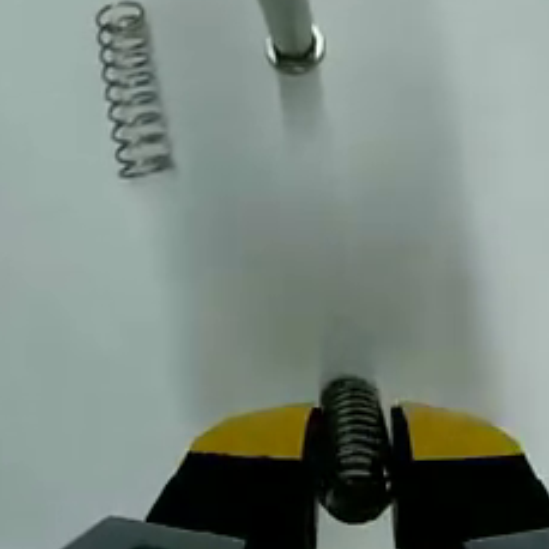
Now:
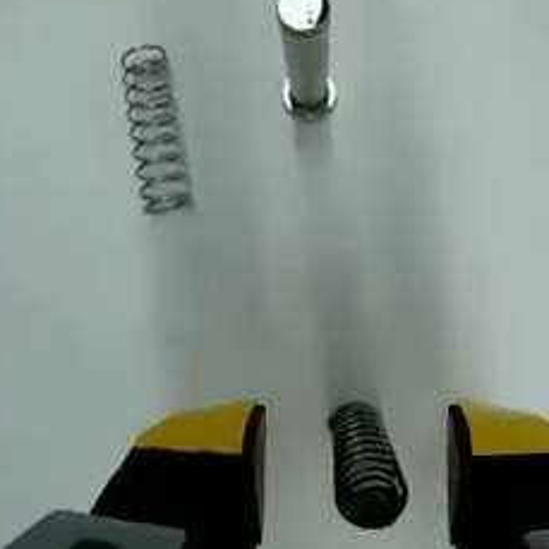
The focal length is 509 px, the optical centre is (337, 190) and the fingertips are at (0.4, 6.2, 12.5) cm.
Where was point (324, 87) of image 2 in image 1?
[310, 36]
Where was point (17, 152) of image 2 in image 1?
out of view
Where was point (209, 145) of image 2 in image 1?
[191, 104]
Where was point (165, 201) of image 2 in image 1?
[142, 165]
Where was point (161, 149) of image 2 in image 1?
[139, 110]
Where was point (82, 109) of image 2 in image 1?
[60, 74]
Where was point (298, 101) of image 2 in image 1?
[282, 53]
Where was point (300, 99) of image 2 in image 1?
[284, 50]
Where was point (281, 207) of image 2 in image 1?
[266, 165]
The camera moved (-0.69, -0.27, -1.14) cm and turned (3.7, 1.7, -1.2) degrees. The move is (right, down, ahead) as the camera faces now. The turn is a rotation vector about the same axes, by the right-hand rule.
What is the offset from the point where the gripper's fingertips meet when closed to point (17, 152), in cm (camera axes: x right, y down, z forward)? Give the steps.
Same point in image 1: out of view, so can't triangulate
Depth by eye ~ 15.2 cm
Right of the camera ~ -11.2 cm
Down from the camera ~ -1.3 cm
Offset = (right, down, depth) - fingertips = (-11.2, -1.3, 15.2) - (0.4, 6.2, 12.5) = (-11.6, -7.5, 2.7) cm
Would the fingertips close on that exact spot? no
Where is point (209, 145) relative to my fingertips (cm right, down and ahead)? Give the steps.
Same point in image 1: (191, 104)
Lens distortion: too large to triangulate
Depth by eye ~ 15.4 cm
Right of the camera = (x - centre x) * depth / focal length = (209 - 337) * 15.4 / 509 = -3.9 cm
Down from the camera = (y - centre y) * depth / focal length = (145 - 190) * 15.4 / 509 = -1.4 cm
Offset = (right, down, depth) - fingertips = (-3.9, -1.4, 15.4) - (0.4, 6.2, 12.5) = (-4.3, -7.6, 2.9) cm
Would the fingertips close on that exact spot? no
